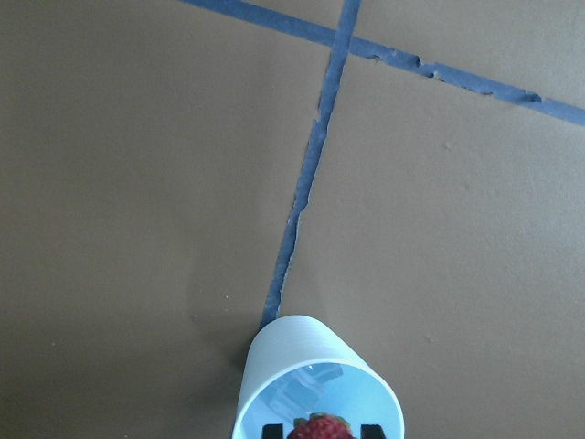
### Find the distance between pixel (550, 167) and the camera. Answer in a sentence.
Pixel (550, 167) sits 27.3cm from the camera.

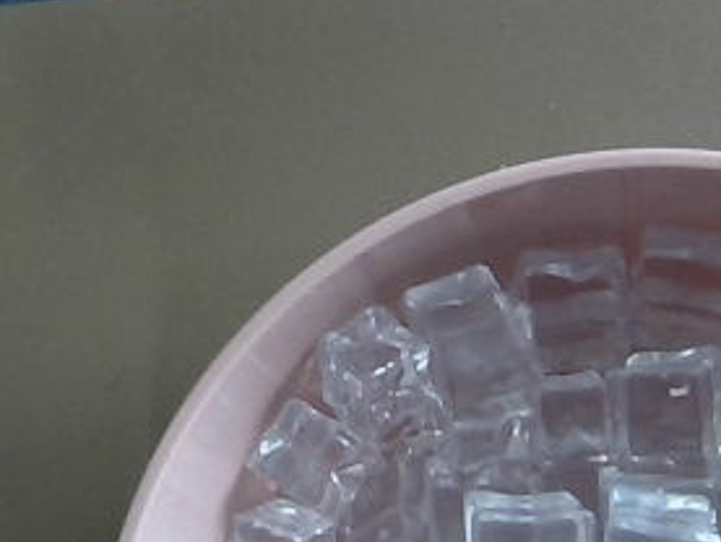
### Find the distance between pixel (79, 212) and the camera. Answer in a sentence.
Pixel (79, 212) sits 32.5cm from the camera.

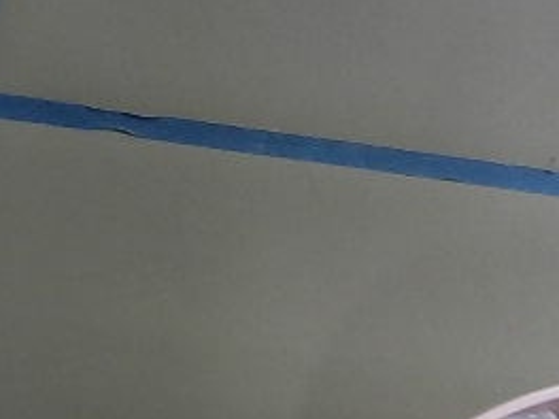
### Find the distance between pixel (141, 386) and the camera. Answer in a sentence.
Pixel (141, 386) sits 38.8cm from the camera.

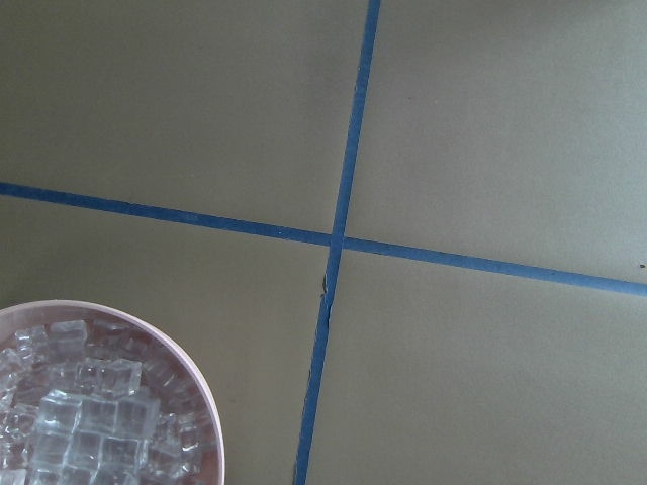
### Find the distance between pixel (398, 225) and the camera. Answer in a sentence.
Pixel (398, 225) sits 39.2cm from the camera.

